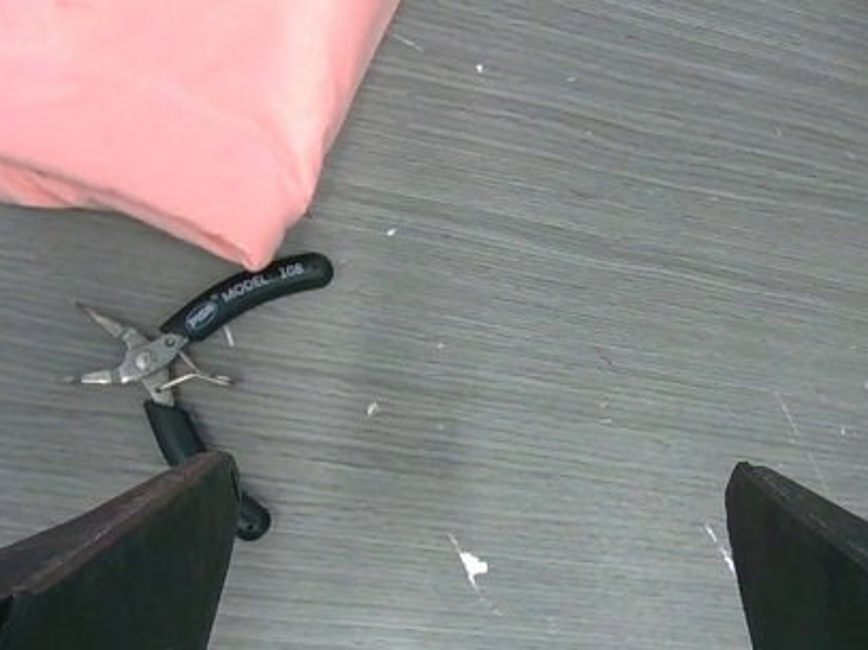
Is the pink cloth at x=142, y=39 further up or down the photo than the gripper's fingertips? up
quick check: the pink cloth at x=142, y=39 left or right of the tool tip left
